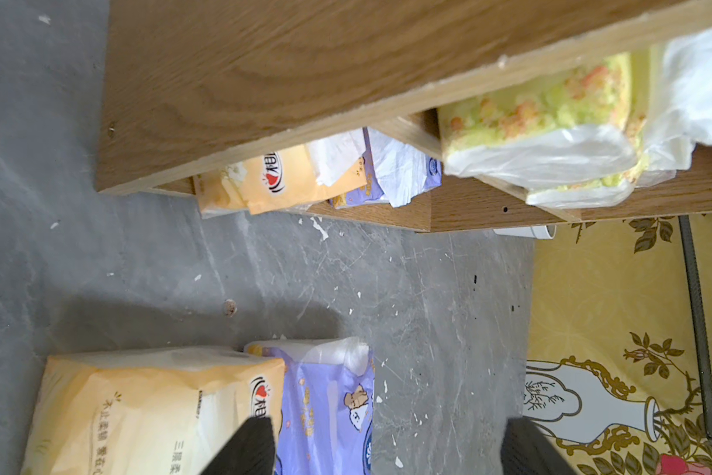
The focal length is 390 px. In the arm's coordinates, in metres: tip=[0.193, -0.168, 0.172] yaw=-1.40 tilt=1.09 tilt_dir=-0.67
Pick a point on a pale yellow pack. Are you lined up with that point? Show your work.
Pale yellow pack: pixel (135, 416)
Spot straight below the gripper: (144, 376)
Offset right in the picture ≈ -0.003 m
Offset up in the picture ≈ -0.015 m
Picture right, in the arm's axes = (cos(yaw), sin(yaw)) = (cos(-1.40), sin(-1.40)) = (0.170, -0.985)
Picture up, in the arm's axes = (-sin(yaw), cos(yaw)) = (0.985, 0.170)
Move = offset right * picture right + offset up * picture up = -0.003 * (0.170, -0.985) + (-0.015) * (0.985, 0.170) = (-0.015, 0.000) m
Goal = tip + move = (0.193, -0.168) + (-0.015, 0.000) = (0.178, -0.168) m
Length of the move = sqrt((-0.015)^2 + 0.000^2) = 0.015 m
Lined up (within 0.02 m)? 0.015 < 0.02, so yes
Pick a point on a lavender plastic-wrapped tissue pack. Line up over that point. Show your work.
Lavender plastic-wrapped tissue pack: pixel (322, 465)
Spot straight below the gripper: (144, 376)
Offset right in the picture ≈ 0.105 m
Offset up in the picture ≈ -0.066 m
Picture right, in the arm's axes = (cos(yaw), sin(yaw)) = (cos(-1.40), sin(-1.40)) = (0.170, -0.985)
Picture up, in the arm's axes = (-sin(yaw), cos(yaw)) = (0.985, 0.170)
Move = offset right * picture right + offset up * picture up = 0.105 * (0.170, -0.985) + (-0.066) * (0.985, 0.170) = (-0.047, -0.115) m
Goal = tip + move = (0.193, -0.168) + (-0.047, -0.115) = (0.146, -0.283) m
Length of the move = sqrt((-0.047)^2 + (-0.115)^2) = 0.124 m
Lined up to begin with (within 0.02 m)? 0.124 >= 0.02, so no
